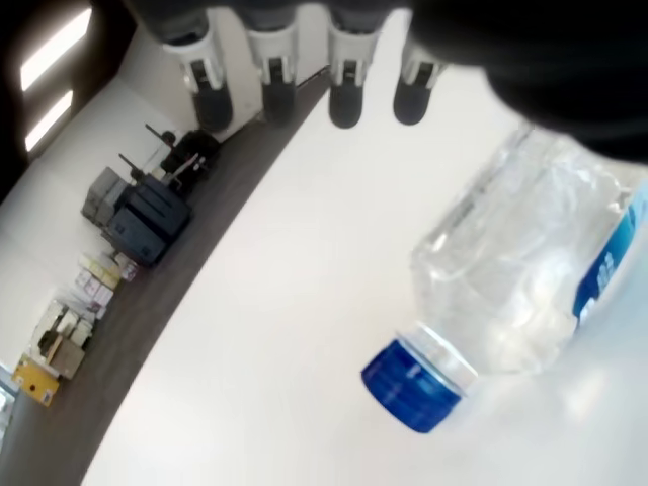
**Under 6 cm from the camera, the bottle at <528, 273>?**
No

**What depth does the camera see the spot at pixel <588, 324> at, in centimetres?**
That's 13.0 cm.

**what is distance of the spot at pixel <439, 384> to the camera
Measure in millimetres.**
Estimated at 119 mm.

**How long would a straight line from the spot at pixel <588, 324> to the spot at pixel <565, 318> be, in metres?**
0.038 m or so.

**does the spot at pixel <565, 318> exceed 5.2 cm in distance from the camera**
Yes

